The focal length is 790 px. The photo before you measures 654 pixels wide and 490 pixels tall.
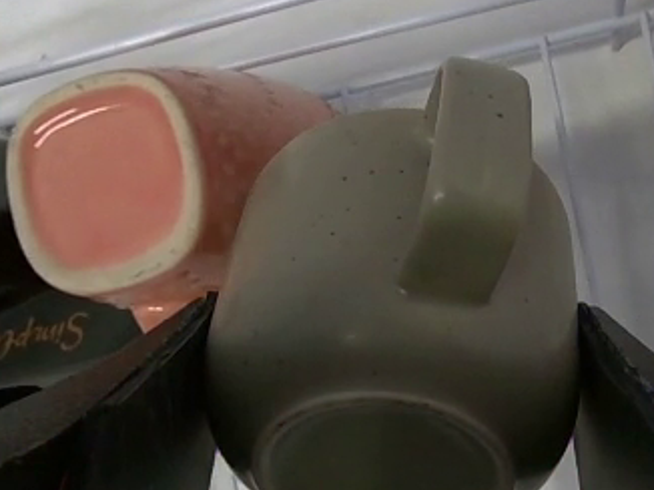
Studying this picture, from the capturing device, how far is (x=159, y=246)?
0.156 m

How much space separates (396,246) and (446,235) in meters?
0.012

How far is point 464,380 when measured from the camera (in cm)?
10.4

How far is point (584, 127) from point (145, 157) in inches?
5.56

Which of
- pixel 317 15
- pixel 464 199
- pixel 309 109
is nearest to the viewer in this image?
pixel 464 199

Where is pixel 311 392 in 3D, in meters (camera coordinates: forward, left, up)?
(0.106, 0.002, -0.020)

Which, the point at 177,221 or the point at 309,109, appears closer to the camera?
the point at 177,221

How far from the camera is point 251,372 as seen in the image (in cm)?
11.1

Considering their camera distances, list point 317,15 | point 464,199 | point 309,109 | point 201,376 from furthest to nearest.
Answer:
1. point 317,15
2. point 309,109
3. point 201,376
4. point 464,199

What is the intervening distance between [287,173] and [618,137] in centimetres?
14.5

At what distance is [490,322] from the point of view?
106 mm

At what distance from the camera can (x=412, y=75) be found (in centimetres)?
25.2

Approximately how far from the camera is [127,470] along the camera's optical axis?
0.328 ft

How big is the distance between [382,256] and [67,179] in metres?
0.081

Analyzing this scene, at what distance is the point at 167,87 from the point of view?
15.5 cm

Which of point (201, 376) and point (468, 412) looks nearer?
point (468, 412)

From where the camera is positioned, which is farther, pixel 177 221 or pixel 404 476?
pixel 177 221

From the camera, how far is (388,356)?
4.08 inches

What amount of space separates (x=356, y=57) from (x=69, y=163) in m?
0.124

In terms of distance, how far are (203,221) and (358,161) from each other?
0.044 m

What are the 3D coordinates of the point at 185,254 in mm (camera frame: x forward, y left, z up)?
(155, 27, -2)

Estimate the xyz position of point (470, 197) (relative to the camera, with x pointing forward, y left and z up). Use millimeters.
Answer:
(95, -18, 6)

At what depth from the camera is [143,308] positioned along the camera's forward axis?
0.171 m
